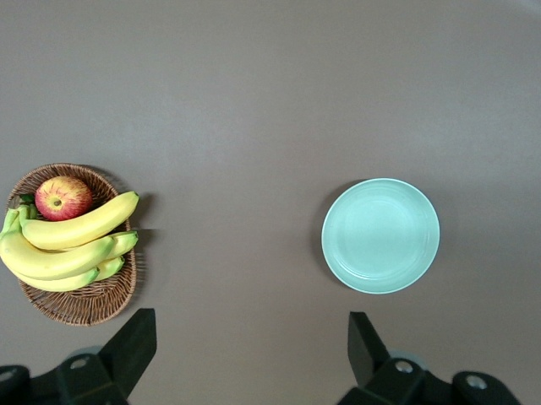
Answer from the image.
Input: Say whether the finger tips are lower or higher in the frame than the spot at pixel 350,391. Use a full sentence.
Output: The finger tips are higher in the frame.
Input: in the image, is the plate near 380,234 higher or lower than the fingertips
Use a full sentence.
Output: In the image, the plate near 380,234 appears higher than the fingertips.
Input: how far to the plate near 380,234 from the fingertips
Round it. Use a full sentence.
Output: From the fingertips, the distance to the plate near 380,234 comes to 18in.
